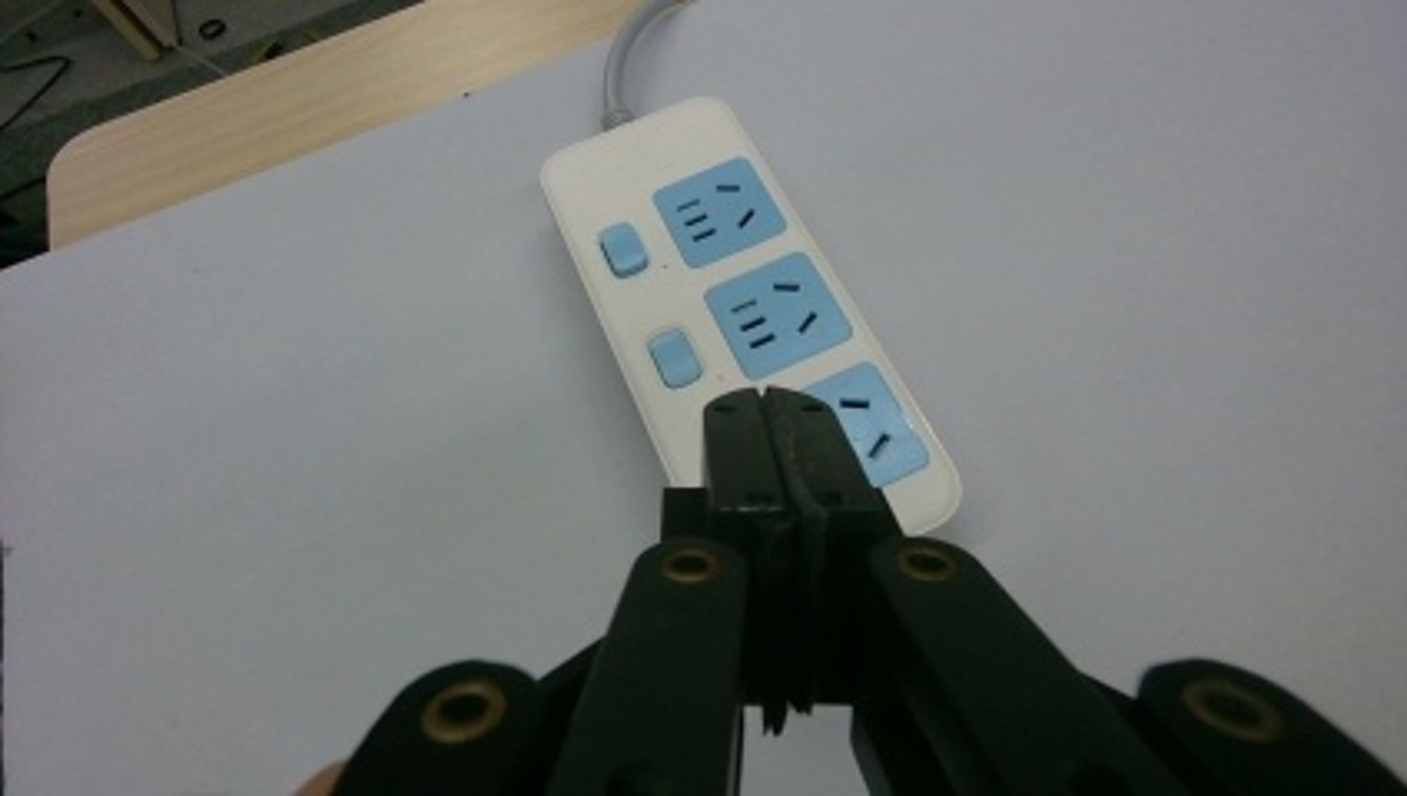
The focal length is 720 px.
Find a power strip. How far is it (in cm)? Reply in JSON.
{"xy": [721, 300], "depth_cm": 21.6}
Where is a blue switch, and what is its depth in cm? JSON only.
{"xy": [671, 353], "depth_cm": 21.1}
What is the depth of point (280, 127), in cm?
33.6
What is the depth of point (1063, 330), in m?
0.24
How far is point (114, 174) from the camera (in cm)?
33.3
